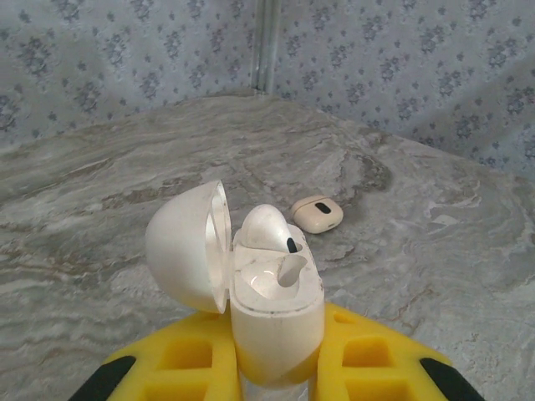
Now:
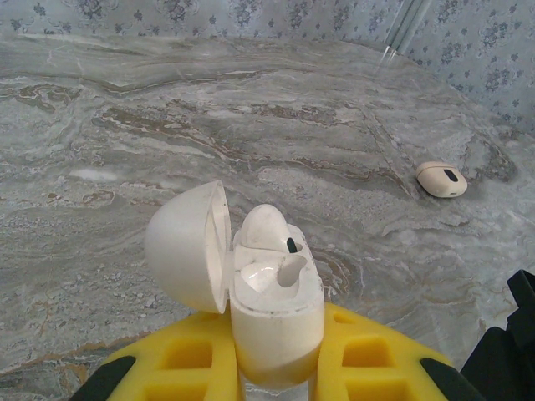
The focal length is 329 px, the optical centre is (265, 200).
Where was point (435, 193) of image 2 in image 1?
[313, 230]
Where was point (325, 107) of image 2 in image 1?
[189, 174]
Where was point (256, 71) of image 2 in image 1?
[108, 158]
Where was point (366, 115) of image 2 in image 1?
[235, 168]
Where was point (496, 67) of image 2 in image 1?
[350, 83]
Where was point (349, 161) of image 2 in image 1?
hidden
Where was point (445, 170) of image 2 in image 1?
[317, 203]
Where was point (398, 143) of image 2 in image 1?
[271, 187]
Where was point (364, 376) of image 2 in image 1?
on the gripper
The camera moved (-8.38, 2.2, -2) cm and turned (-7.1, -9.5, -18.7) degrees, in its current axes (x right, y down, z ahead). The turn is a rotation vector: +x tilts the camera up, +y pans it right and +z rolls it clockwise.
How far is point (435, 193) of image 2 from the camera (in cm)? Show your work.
In image 1: (313, 230)
Lens distortion: small
With the camera's turn undone = (313, 230) rotated by (7.1, 9.5, 18.7) degrees = (363, 213)
Disparity in x = 363 - 435 = -72 px
Pixels from centre = 363 - 265 = 98 px
Depth = (focal length × move right - pixels from centre × move ahead) / disparity = (329 × (-8.38) - 98 × (-2)) / (-72) = (-2757.02 - (-196)) / (-72) = -2561.02 / (-72) = 35.6 cm
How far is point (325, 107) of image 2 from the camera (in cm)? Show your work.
In image 1: (189, 174)
Lens distortion: small
With the camera's turn undone = (189, 174) rotated by (7.1, 9.5, 18.7) degrees = (262, 120)
Disparity in x = 262 - 325 = -63 px
Pixels from centre = 262 - 265 = -3 px
Depth = (focal length × move right - pixels from centre × move ahead) / disparity = (329 × (-8.38) - (-3) × (-2)) / (-63) = (-2757.02 - 6) / (-63) = -2763.02 / (-63) = 43.9 cm
